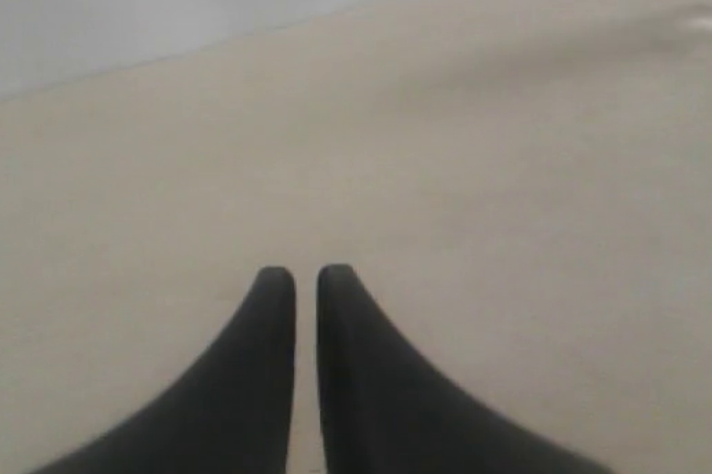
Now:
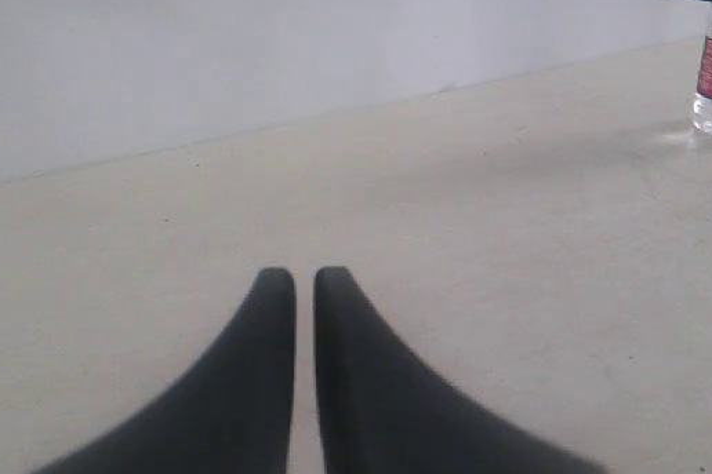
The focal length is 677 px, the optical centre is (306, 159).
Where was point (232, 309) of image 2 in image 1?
[307, 215]
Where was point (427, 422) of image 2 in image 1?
on the gripper
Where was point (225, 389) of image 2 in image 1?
on the gripper
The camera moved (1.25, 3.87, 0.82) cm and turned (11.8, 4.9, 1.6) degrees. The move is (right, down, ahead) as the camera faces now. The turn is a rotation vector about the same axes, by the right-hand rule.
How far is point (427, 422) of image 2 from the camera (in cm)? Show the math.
In image 1: it moves with the camera, so can't triangulate
Estimated depth ≈ 6.9 cm
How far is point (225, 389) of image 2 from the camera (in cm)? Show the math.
In image 1: it moves with the camera, so can't triangulate
Estimated depth ≈ 7.5 cm
